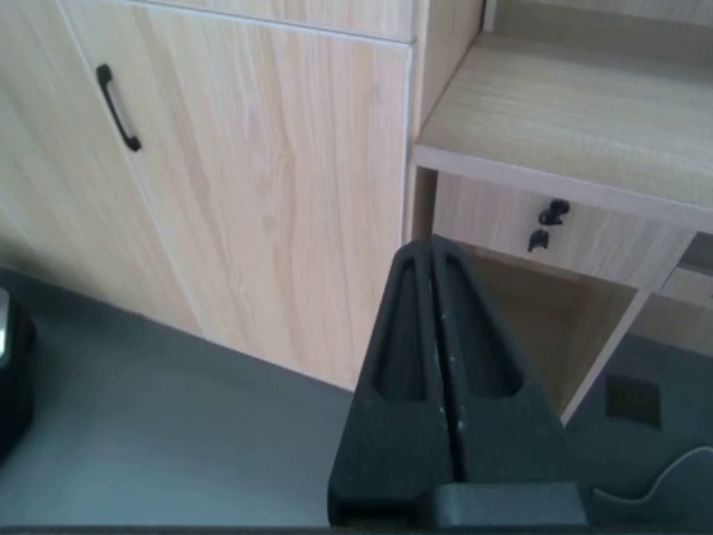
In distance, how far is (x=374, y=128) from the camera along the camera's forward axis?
22.27 inches

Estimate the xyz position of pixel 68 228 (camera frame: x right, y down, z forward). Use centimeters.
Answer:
(-54.6, -7.4, 95.8)

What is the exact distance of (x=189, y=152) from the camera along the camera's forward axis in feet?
2.277

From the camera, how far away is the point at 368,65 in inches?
20.29

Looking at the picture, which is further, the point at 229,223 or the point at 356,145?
the point at 229,223

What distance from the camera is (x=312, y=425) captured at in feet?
3.384

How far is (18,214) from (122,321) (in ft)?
1.076

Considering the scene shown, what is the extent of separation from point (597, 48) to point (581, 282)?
55.5cm

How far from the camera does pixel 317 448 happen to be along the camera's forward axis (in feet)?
3.286

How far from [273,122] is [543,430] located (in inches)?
23.17

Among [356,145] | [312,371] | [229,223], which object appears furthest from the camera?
[312,371]

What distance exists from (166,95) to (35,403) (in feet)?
2.612

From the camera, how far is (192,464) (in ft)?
3.215

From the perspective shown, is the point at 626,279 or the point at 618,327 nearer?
the point at 626,279

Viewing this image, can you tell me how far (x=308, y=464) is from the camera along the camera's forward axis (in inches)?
38.55

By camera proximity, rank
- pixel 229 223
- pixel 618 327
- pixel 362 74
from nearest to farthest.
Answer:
1. pixel 362 74
2. pixel 618 327
3. pixel 229 223

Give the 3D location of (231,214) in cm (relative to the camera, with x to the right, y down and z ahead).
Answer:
(-18.8, -7.9, 75.5)

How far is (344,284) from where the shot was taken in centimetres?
78.3

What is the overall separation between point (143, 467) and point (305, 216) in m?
0.644

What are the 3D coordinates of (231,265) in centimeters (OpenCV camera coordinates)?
(-21.2, -0.1, 85.2)

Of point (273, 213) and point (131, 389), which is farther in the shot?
point (131, 389)

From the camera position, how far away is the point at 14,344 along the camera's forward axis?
947 mm

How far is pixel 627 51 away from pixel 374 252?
0.471 m
